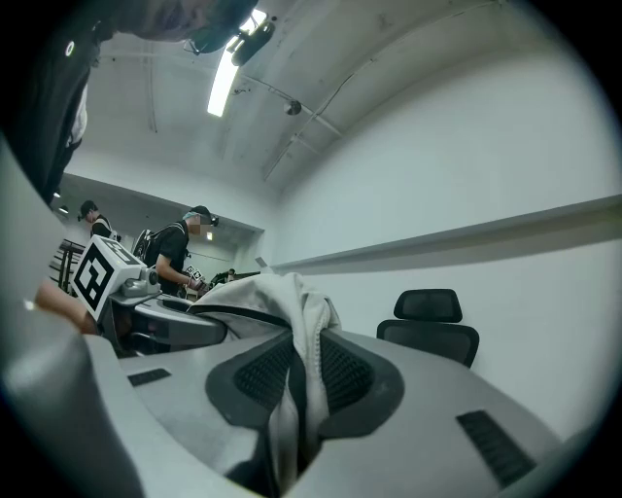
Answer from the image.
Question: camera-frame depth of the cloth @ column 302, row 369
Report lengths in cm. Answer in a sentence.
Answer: The cloth @ column 302, row 369 has a depth from the camera of 9.2 cm.

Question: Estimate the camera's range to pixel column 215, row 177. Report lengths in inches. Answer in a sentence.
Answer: From where the picture was taken, pixel column 215, row 177 is about 84.7 in away.

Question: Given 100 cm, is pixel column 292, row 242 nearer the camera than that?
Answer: No

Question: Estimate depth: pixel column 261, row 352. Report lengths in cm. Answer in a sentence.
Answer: Relative to the camera, pixel column 261, row 352 sits at a depth of 7.0 cm.

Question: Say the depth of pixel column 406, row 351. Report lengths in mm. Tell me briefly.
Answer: Pixel column 406, row 351 sits 63 mm from the camera.

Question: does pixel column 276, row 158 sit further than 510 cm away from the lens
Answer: No

